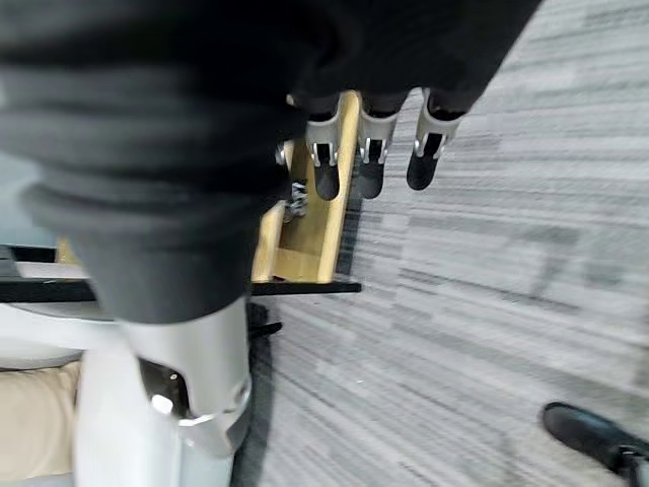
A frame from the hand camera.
Q1. Where along the depth axis is point 30,445, counting from the camera in inches? No need to be exact.
A1. roughly 32 inches

Q2. Is the distance from the camera to point 186,446 smaller than the distance from the camera to point 375,70?
A2. nope

Q3. How much is the distance from point 247,219 to point 30,445 in inches? No need to be exact.
A3. roughly 45 inches

Q4. please estimate depth for point 480,395
I need it in inches. No need to be exact.
A4. roughly 23 inches

Q5. farther from camera: point 247,219 or point 596,176?
A5. point 596,176

